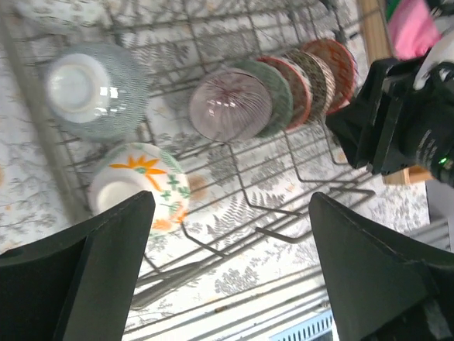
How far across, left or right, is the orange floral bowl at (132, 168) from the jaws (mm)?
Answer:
It's 109 millimetres to the left.
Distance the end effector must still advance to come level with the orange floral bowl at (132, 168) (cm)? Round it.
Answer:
12 centimetres from the fingertips.
